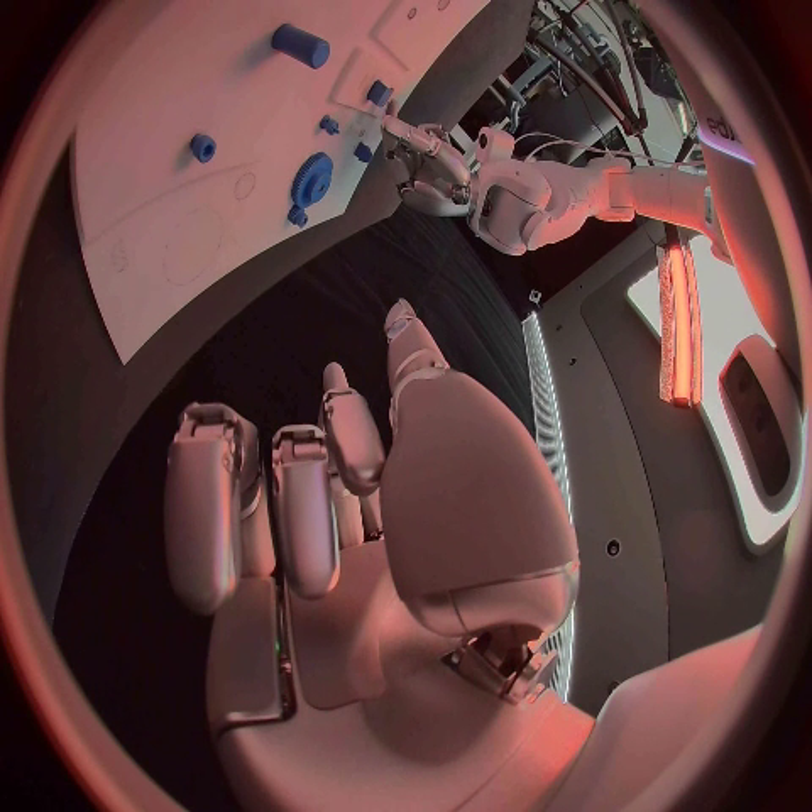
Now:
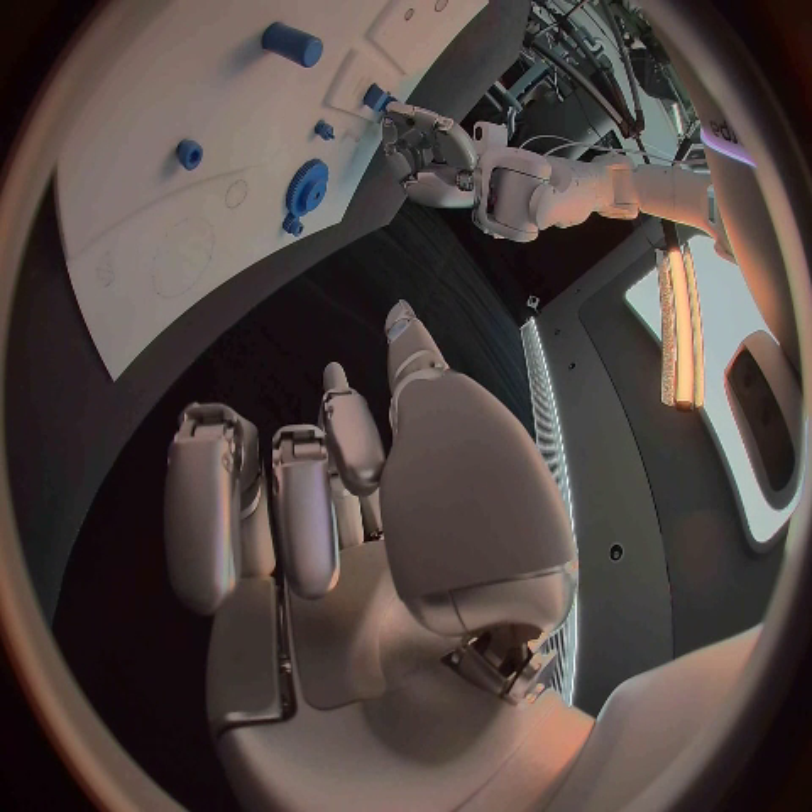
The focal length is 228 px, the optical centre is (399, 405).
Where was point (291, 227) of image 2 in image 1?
[296, 218]
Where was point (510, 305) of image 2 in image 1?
[511, 299]
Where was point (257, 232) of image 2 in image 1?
[264, 223]
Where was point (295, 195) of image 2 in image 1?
[300, 187]
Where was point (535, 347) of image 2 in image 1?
[537, 343]
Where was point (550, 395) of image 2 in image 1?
[551, 391]
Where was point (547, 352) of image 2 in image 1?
[548, 349]
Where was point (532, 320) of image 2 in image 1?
[533, 315]
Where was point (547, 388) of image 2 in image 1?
[548, 385]
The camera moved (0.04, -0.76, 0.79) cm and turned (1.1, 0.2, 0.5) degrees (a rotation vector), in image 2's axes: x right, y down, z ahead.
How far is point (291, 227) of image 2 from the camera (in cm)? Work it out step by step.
In image 1: (296, 218)
Lens distortion: too large to triangulate
Depth ≈ 22.6 cm
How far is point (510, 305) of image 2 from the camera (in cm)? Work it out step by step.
In image 1: (511, 299)
Lens distortion: too large to triangulate
Depth ≈ 258.7 cm
